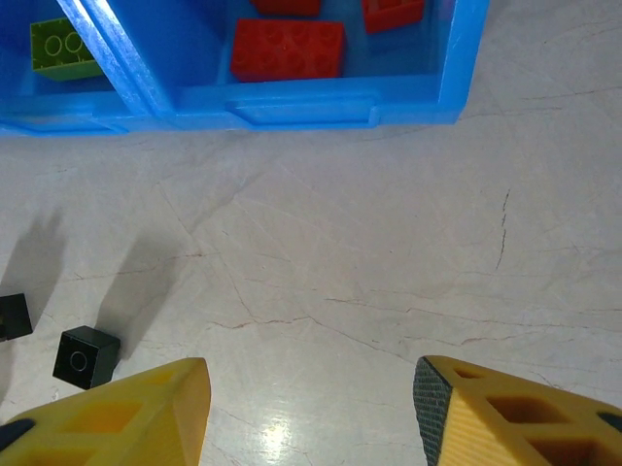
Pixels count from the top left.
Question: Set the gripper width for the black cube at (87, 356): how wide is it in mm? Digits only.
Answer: 38

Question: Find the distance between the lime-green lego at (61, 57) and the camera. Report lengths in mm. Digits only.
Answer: 251

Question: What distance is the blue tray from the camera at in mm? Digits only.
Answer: 180

